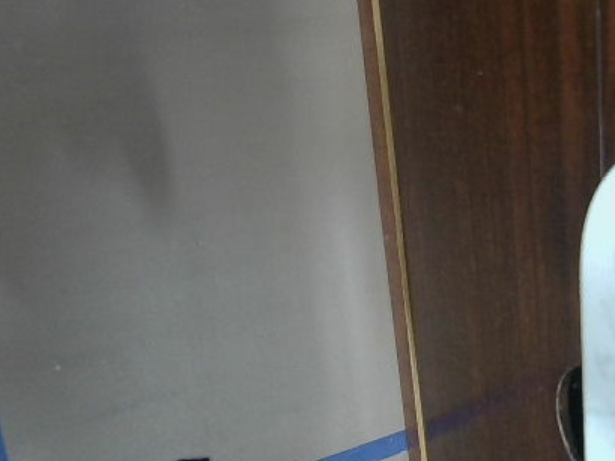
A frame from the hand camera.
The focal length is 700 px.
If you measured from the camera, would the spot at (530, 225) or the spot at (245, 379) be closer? the spot at (530, 225)
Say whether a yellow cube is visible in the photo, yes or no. No, there is no yellow cube in view.
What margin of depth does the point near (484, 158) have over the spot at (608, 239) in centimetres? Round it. around 9 cm
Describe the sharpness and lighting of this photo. The photo is somewhat soft and grainy, with dim, muted lighting.
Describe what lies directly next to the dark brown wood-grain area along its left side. A plain grey surface lies to the left of the dark brown wood, with a thin light-coloured strip along the border.
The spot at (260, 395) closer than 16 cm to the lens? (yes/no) no
